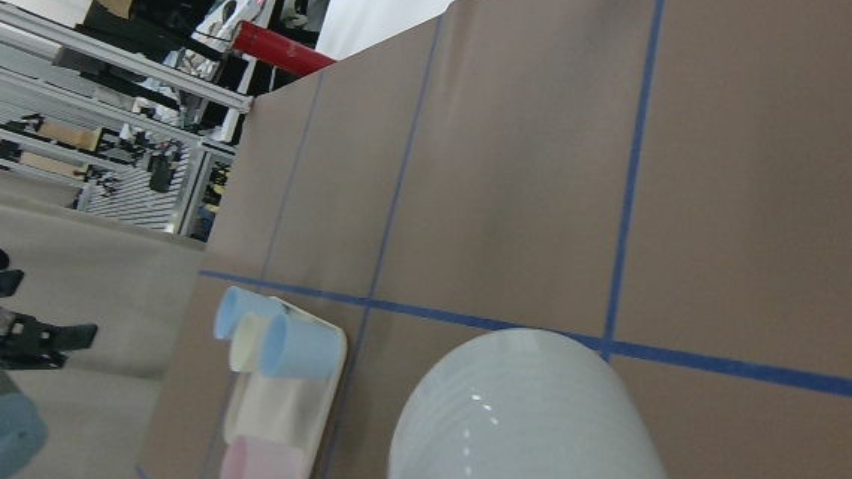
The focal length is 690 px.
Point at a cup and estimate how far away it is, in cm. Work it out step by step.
Position in the image: (263, 472)
Edge pixels: (220, 470), (305, 470)
Span in the image = 305 − 220 = 85 px
Actual span ≈ 10.1 cm
Depth = focal length × actual span ÷ span in the image = 690 × 10.1 ÷ 85 = 82.0 cm
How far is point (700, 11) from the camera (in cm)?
57.0
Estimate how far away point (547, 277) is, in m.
0.613
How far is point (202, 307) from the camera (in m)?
1.391
